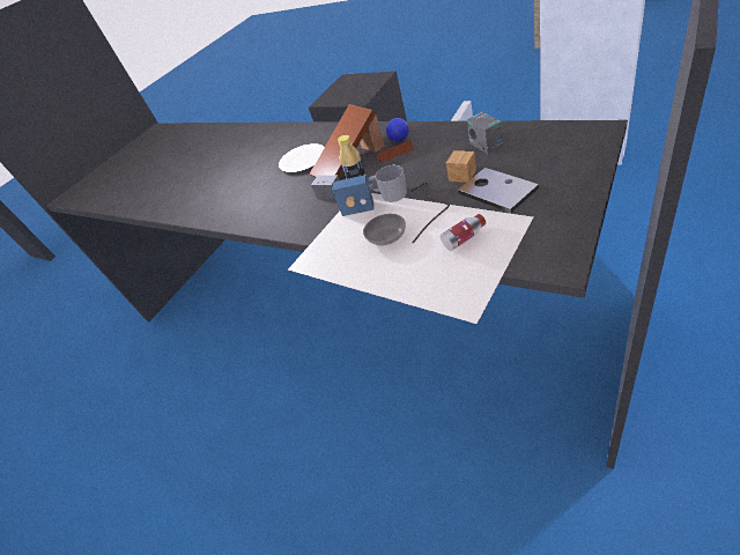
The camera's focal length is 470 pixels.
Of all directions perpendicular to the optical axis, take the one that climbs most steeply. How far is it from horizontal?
47°

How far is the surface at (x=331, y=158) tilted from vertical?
61°

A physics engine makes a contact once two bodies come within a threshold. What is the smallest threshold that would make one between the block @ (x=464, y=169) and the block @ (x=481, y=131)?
0.074 metres

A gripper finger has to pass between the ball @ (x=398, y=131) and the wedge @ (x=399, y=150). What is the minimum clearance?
0.024 metres

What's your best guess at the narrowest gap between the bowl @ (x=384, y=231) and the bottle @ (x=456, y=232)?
0.091 metres

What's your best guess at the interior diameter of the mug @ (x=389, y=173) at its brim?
0.073 metres

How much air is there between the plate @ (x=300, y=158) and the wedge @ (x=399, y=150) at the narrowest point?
0.177 metres

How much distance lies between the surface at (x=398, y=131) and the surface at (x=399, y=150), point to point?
0.067 metres

